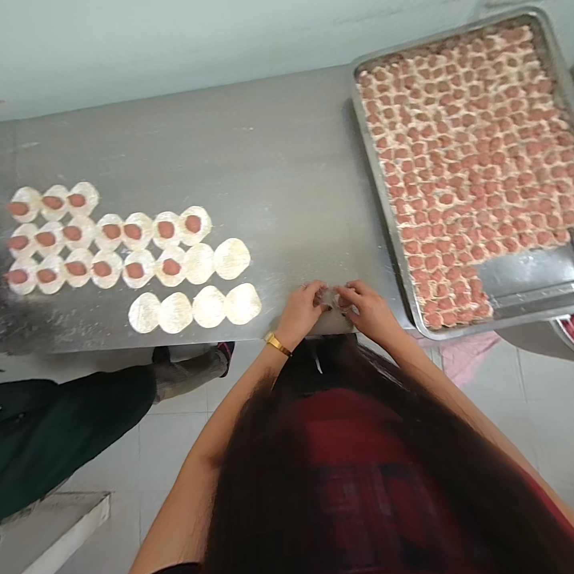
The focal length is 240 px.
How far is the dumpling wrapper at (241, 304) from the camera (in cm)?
52.7
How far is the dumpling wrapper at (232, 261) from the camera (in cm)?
53.5
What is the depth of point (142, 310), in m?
0.544
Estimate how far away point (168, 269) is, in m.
0.534
